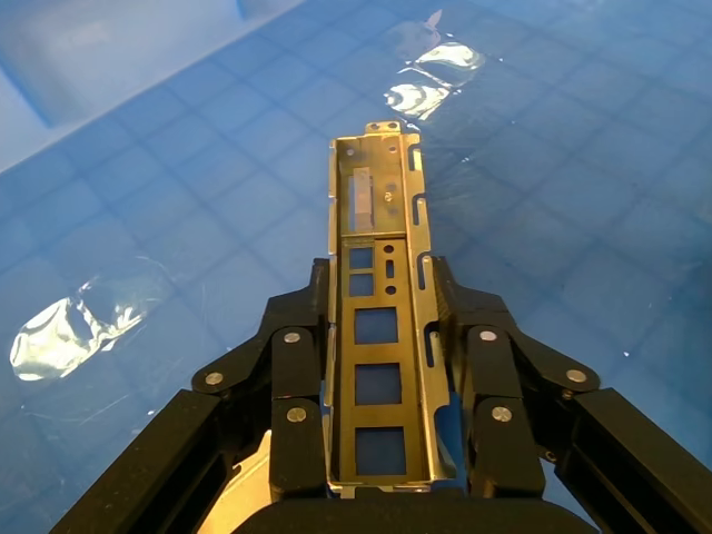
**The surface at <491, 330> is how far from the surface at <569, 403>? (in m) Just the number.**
0.025

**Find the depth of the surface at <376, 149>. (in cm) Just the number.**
18.9

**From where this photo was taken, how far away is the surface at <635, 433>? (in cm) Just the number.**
8.9

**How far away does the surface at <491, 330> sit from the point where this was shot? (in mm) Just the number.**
120

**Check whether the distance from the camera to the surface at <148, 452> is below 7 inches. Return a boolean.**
True

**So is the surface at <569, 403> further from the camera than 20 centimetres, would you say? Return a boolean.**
False

